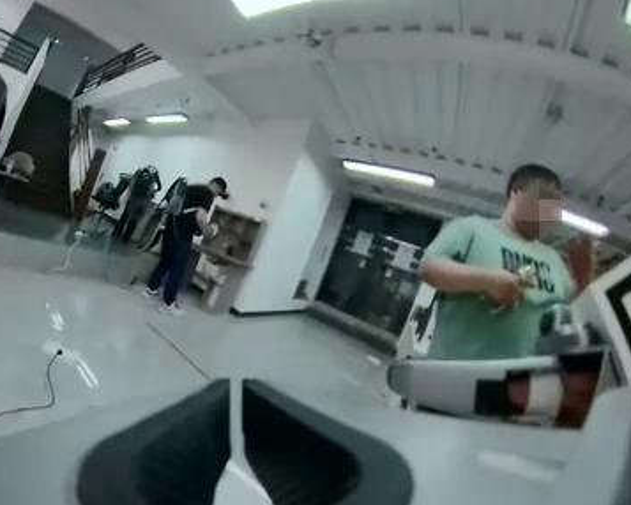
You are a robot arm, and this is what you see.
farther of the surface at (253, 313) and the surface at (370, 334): the surface at (370, 334)
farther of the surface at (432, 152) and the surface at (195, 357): the surface at (432, 152)
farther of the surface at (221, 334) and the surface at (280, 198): the surface at (280, 198)
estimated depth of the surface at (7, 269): 1.25 m
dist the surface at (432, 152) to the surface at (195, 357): 3.51 m
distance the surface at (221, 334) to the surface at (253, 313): 1.13 m
